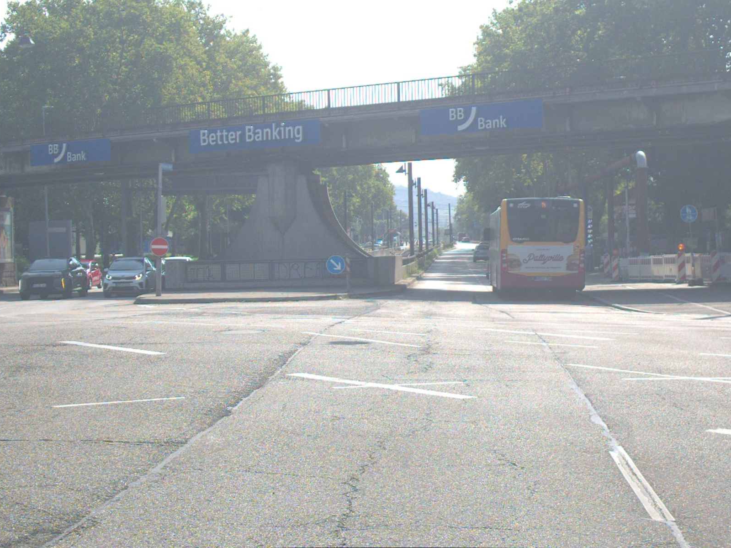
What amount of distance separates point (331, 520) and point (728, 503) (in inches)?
89.6

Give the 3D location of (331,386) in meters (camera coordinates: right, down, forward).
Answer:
(-0.34, 1.12, 15.62)

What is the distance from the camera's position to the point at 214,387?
15691mm

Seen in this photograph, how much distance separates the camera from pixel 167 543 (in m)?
8.04

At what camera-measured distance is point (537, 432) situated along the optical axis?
486 inches

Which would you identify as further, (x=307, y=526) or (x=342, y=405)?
(x=342, y=405)

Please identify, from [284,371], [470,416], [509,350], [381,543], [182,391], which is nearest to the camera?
[381,543]

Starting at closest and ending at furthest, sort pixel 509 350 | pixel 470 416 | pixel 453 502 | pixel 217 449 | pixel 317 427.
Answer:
pixel 453 502, pixel 217 449, pixel 317 427, pixel 470 416, pixel 509 350

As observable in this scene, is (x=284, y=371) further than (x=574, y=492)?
Yes

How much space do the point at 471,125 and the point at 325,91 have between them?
702cm

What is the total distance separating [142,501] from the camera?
932 cm

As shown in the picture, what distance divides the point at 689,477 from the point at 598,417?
3.12 m

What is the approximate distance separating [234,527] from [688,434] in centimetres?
495

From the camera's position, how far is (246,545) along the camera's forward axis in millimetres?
8019

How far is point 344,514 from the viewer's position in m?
8.83

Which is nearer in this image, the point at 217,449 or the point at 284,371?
the point at 217,449

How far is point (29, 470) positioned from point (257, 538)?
2822 millimetres

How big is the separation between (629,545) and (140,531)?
8.45 feet

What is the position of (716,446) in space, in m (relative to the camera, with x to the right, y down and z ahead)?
(2.60, 1.27, 11.56)

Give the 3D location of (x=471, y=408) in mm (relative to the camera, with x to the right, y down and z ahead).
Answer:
(932, 1180, 13772)

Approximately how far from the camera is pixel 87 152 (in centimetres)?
6569

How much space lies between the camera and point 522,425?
1247cm

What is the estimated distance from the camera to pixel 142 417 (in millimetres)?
13315
